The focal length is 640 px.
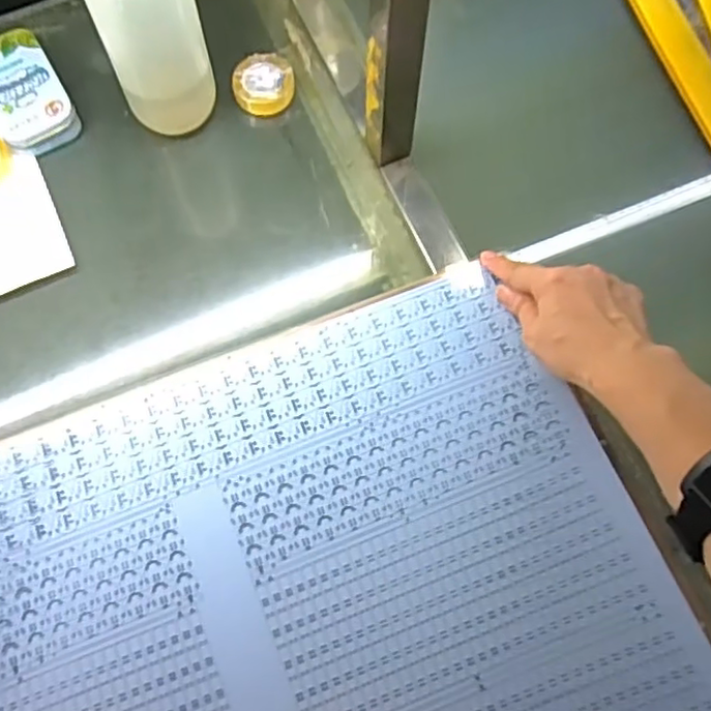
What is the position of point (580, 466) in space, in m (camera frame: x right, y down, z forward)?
(0.156, 0.079, 0.446)

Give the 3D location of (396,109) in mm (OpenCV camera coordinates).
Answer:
(30, -179, 509)

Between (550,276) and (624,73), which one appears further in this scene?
(624,73)

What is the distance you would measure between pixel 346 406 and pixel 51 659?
0.880 ft

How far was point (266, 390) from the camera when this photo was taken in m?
0.475

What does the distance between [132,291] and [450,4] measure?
0.406 m

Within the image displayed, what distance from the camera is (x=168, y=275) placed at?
0.522 metres

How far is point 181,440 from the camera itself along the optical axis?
46.0cm

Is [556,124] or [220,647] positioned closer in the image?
[220,647]

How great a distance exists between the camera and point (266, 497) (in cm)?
44.3

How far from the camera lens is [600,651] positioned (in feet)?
1.295

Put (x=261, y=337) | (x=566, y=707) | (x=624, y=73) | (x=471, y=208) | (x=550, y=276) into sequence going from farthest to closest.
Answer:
(x=624, y=73) > (x=471, y=208) > (x=261, y=337) > (x=550, y=276) > (x=566, y=707)

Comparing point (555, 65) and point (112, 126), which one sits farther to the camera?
point (555, 65)

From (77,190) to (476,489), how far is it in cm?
40.5

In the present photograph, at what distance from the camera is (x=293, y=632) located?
406 mm

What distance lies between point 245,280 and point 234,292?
0.044 ft

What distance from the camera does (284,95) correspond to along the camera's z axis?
0.579 metres

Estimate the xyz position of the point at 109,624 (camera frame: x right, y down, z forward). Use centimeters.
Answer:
(-16.8, 18.3, 40.7)

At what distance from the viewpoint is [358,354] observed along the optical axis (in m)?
0.488

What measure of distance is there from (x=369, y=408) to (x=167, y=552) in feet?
0.582

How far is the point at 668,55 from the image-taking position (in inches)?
24.51

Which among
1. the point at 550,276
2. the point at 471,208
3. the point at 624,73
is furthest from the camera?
the point at 624,73

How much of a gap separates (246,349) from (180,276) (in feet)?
0.286
